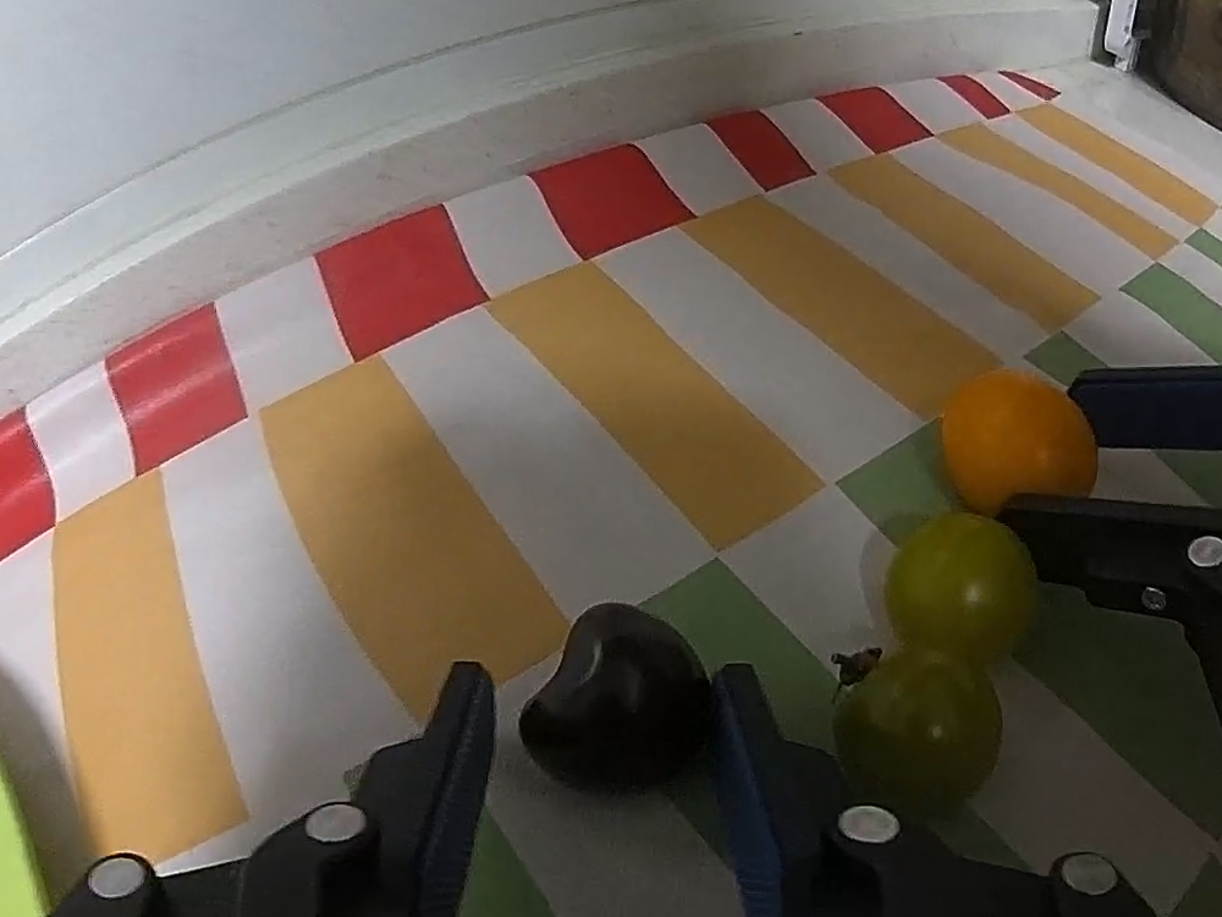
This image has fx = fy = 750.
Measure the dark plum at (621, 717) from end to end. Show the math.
Actual size ≈ 2.9 cm
Edge pixels: (580, 786), (674, 630)
Size in the image = √((674 - 580)² + (786 - 630)²) = 182 px
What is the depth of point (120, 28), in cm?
14.2
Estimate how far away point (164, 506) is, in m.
0.172
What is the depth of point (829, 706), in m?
0.127
